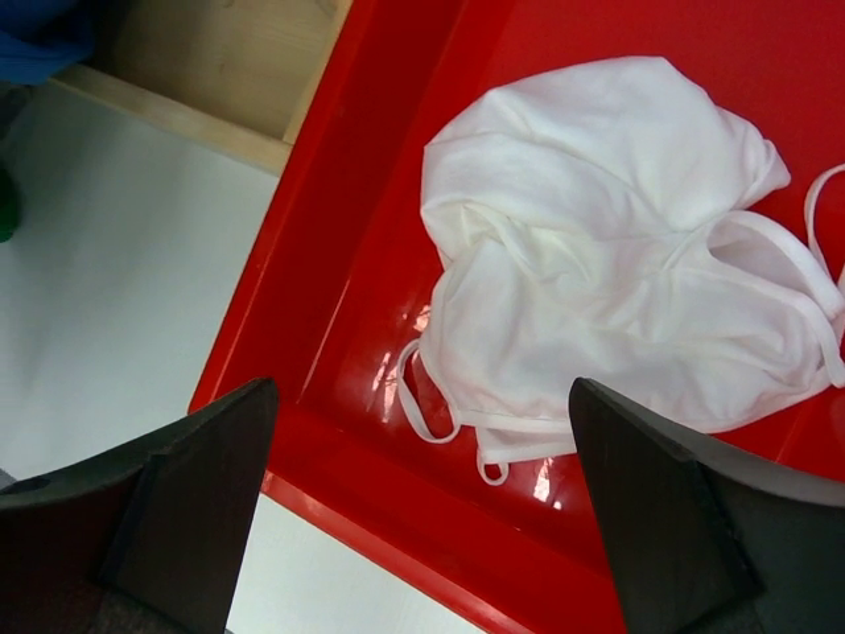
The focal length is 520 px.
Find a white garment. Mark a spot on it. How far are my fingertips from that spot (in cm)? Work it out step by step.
Where the fingertips would meet: pixel (421, 390), depth ≈ 14.9 cm
White garment: pixel (585, 188), depth ≈ 23.9 cm
Ahead = object depth - fingertip depth = 23.9 - 14.9 = 9.0 cm
Right of the fingertips ≈ 7.5 cm
Down from the fingertips ≈ -8.2 cm
Distance = √(ahead² + right² + down²) = √(9.0² + 7.5² + (-8.2)²) = 14.3 cm
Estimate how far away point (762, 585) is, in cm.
6.6
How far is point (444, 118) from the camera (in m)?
0.31
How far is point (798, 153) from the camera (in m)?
0.26
